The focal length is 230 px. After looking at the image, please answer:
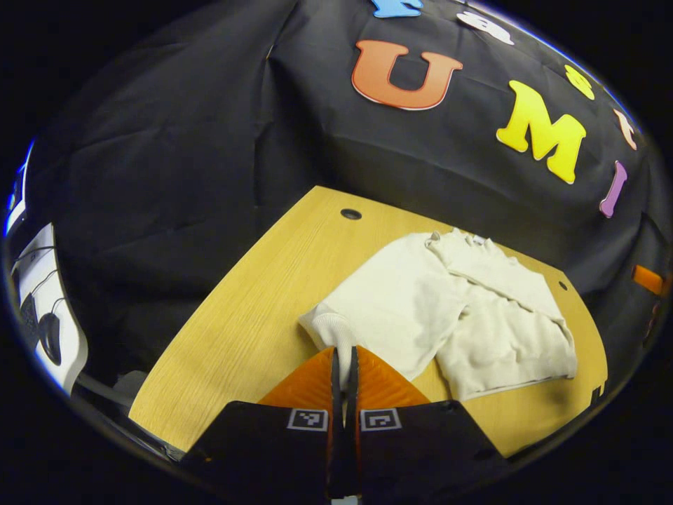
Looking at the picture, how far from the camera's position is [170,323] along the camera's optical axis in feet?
2.08

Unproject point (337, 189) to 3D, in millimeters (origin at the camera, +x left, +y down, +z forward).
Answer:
(-2, -221, 670)

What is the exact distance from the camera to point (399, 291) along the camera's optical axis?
12.09 inches

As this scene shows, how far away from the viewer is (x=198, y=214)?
576 mm

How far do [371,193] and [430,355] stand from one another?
541 millimetres

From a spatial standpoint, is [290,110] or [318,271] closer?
[318,271]

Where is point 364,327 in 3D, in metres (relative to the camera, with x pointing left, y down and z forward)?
(-0.031, 0.099, 0.244)

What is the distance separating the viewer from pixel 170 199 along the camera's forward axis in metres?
0.48

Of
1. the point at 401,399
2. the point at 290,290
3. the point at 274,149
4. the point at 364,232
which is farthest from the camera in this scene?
the point at 274,149

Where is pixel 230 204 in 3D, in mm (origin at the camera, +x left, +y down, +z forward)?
(334, -172, 639)

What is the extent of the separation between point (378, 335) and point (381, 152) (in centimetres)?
52.6

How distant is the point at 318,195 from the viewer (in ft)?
1.91

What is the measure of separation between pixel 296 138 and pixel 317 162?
0.11 meters

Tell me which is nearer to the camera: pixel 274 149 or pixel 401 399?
pixel 401 399

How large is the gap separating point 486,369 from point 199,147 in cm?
78.2

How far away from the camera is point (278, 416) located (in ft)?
0.19

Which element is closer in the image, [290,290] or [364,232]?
[290,290]

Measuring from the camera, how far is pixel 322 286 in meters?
0.31

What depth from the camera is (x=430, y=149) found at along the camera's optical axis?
0.50 metres

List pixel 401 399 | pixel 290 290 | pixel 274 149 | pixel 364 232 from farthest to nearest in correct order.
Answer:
pixel 274 149 → pixel 364 232 → pixel 290 290 → pixel 401 399

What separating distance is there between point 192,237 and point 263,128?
1.423 feet

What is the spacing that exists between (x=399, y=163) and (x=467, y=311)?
468 mm

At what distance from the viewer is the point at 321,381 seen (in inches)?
3.76
